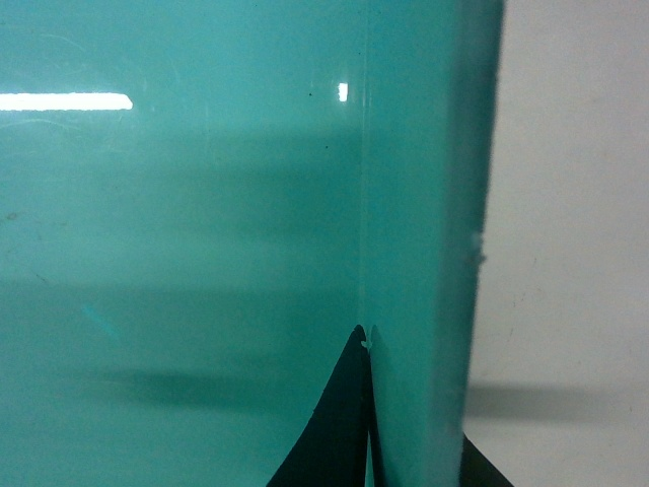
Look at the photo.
Find the distance between the surface at x=537, y=370 and the camera. (in cm) Reply in plain English.
In this image, the depth of the surface at x=537, y=370 is roughly 13.9 cm.
Camera distance of the surface at x=279, y=64, in cm? Reply in plain English.
In this image, the depth of the surface at x=279, y=64 is roughly 12.0 cm.
In terms of distance from the camera, does the surface at x=204, y=389 exceed the surface at x=306, y=43?
yep
How long would a straight line from the surface at x=537, y=370 to the surface at x=557, y=180 be, in cm? Reply in plain English.
Measured point to point, the surface at x=537, y=370 and the surface at x=557, y=180 are 6.5 cm apart.
Where along the depth axis is the surface at x=302, y=101, counting from the camera, in cm? Reply in plain English.
Measured from the camera, the surface at x=302, y=101 is 12.3 cm away.
Along the viewing direction, how far away is the surface at x=316, y=420, in cm? Reply in plain English.
From where the picture was taken, the surface at x=316, y=420 is about 7.0 cm away.
Say the depth of the surface at x=557, y=180. (in cm) Reply in plain English.
The camera's distance to the surface at x=557, y=180 comes out to 12.5 cm.
